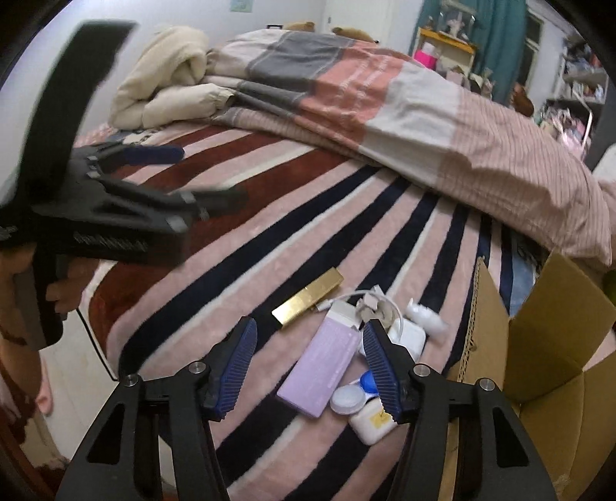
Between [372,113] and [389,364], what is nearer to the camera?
[389,364]

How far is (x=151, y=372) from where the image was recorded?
0.568 ft

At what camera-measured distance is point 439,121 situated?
346 mm

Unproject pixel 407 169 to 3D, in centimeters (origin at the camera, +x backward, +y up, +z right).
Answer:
(-40.3, 18.0, 19.4)

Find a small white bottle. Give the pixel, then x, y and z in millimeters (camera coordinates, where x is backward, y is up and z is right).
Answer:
[426,317], at (-233, -59, 131)

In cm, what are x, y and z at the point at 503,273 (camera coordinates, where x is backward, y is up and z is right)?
(-31.7, -1.8, 35.2)

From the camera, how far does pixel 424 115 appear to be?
356 millimetres

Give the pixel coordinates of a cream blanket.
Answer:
[166,81]

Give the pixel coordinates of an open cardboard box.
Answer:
(539, 366)

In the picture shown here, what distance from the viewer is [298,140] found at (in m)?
0.48

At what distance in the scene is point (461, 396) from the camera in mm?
59

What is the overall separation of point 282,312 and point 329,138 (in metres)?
0.39

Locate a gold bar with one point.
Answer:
[308,303]

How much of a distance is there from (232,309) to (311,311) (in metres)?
0.08

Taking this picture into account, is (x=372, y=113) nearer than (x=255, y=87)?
Yes

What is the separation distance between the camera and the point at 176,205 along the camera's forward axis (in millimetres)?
97

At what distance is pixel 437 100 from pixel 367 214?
31.8 cm

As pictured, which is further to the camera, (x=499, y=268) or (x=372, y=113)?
(x=372, y=113)

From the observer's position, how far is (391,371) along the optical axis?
0.250 feet

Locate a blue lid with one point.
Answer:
[368, 382]

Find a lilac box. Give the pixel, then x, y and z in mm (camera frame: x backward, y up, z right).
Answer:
(322, 366), at (-180, -84, 12)

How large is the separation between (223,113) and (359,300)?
0.55 metres

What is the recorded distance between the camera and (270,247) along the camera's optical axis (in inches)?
11.25
